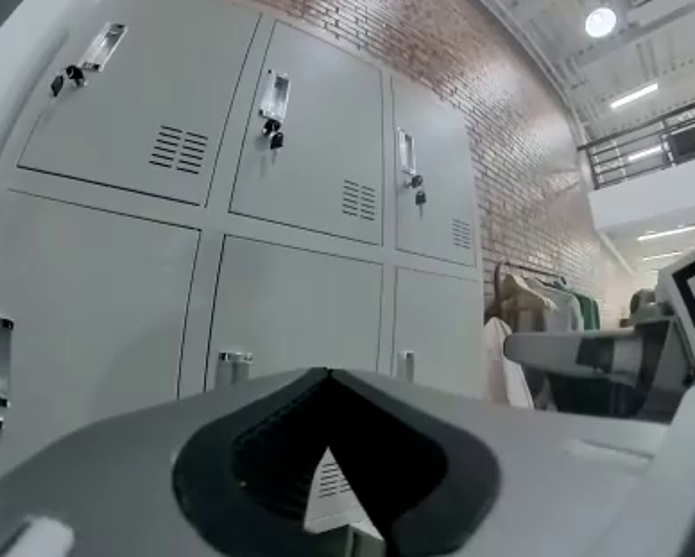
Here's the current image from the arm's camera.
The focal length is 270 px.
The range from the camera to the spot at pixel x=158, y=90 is 0.24 m.
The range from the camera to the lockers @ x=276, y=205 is 0.32 m.
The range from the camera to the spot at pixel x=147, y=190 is 0.23 m.
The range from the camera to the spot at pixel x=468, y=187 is 0.57 m.
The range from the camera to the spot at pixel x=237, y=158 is 0.30 m.
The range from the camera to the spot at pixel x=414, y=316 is 0.45 m.
